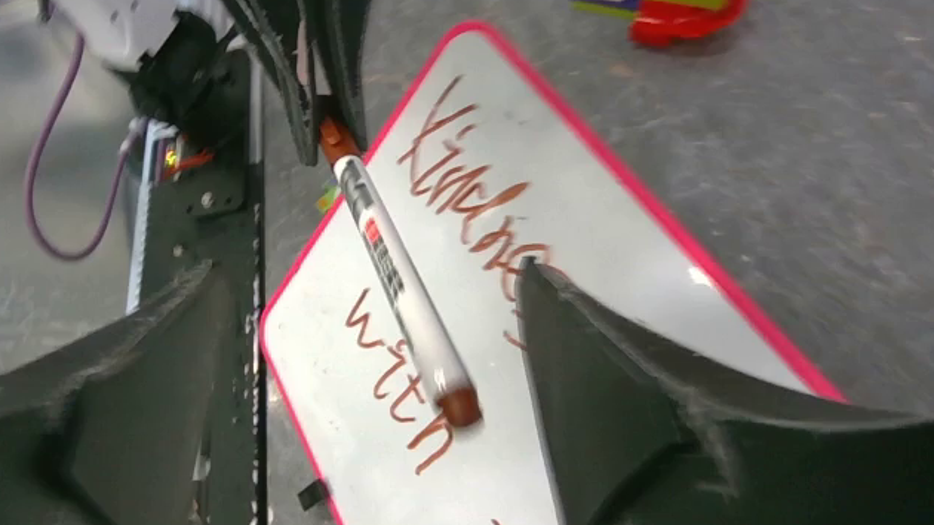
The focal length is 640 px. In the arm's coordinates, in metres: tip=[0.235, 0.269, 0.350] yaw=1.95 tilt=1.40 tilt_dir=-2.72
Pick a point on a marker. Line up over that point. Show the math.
Marker: pixel (438, 362)
Spot straight below the gripper: (393, 307)
Offset right in the image ≈ 0.011 m
Offset up in the image ≈ -0.016 m
Image right, in the arm's axes = (cos(yaw), sin(yaw)) = (cos(1.95), sin(1.95)) = (-0.370, 0.929)
Image up, in the arm's axes = (-sin(yaw), cos(yaw)) = (-0.929, -0.370)
Move = offset right × image right + offset up × image up = 0.011 × (-0.370, 0.929) + (-0.016) × (-0.929, -0.370) = (0.011, 0.016) m
New position = tip + move = (0.235, 0.269) + (0.011, 0.016) = (0.246, 0.285) m
Length of the move = √(0.011² + 0.016²) = 0.019 m
Lined up already (within 0.02 m)? 0.019 < 0.02, so yes
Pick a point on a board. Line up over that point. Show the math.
Board: pixel (507, 187)
Spot straight below the gripper: (393, 307)
Offset right in the image ≈ 0.031 m
Offset up in the image ≈ 0.109 m
Image right, in the arm's axes = (cos(yaw), sin(yaw)) = (cos(1.95), sin(1.95)) = (-0.370, 0.929)
Image up, in the arm's axes = (-sin(yaw), cos(yaw)) = (-0.929, -0.370)
Move = offset right × image right + offset up × image up = 0.031 × (-0.370, 0.929) + 0.109 × (-0.929, -0.370) = (-0.113, -0.012) m
New position = tip + move = (0.235, 0.269) + (-0.113, -0.012) = (0.122, 0.257) m
Length of the move = √((-0.113)² + (-0.012)²) = 0.114 m
Lined up already (within 0.02 m)? 0.114 ≥ 0.02, so no
